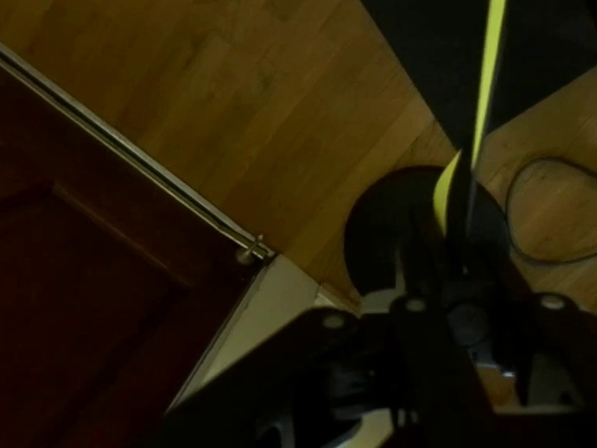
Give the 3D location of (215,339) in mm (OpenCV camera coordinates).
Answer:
(-133, 189, 967)

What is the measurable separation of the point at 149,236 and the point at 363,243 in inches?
17.04

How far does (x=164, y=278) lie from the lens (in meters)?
1.031

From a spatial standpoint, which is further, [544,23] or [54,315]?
[544,23]

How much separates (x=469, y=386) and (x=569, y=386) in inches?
0.70

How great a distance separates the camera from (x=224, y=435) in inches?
3.57

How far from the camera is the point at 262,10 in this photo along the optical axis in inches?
44.31

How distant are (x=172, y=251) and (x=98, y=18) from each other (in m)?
0.501

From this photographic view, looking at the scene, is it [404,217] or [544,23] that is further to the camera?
[404,217]

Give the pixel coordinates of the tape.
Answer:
[490,41]

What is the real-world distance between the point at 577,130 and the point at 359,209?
1.513ft

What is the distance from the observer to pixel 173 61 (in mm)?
1192

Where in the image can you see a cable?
(532,259)

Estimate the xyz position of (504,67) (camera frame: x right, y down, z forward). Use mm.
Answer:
(397, -303, 1079)

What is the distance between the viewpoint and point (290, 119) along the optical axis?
1.184m

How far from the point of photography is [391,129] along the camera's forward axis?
1.151 meters

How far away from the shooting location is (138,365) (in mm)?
836

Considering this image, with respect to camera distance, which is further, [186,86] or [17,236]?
[186,86]

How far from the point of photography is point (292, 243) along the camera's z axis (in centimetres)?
127.3
